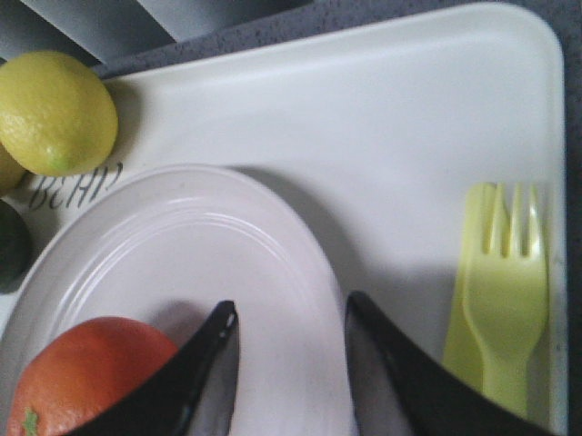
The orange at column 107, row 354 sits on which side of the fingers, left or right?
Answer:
left
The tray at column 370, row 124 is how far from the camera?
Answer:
around 7.8 inches
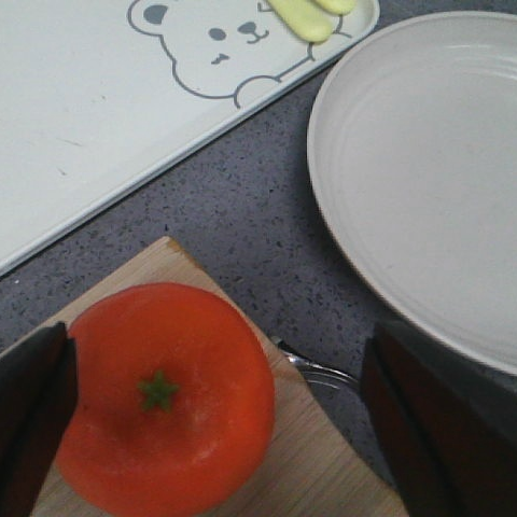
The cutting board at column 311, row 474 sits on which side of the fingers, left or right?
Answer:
right
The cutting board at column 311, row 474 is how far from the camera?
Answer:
around 7.3 inches
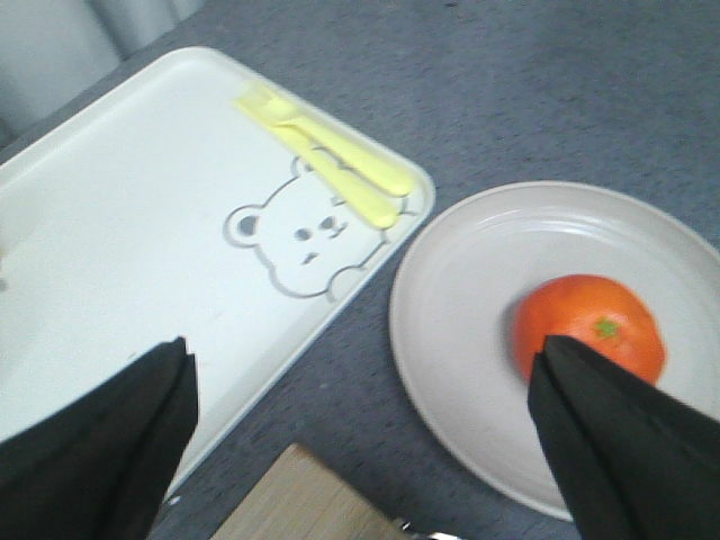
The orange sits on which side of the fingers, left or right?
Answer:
right
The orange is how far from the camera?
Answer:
around 10.8 inches
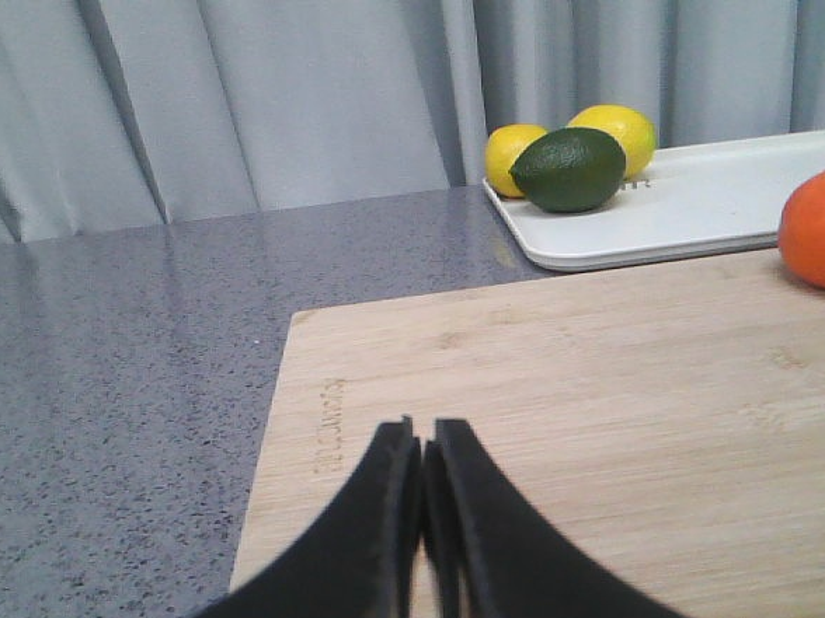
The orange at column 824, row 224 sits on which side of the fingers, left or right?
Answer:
right
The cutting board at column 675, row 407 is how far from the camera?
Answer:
around 10.0 inches
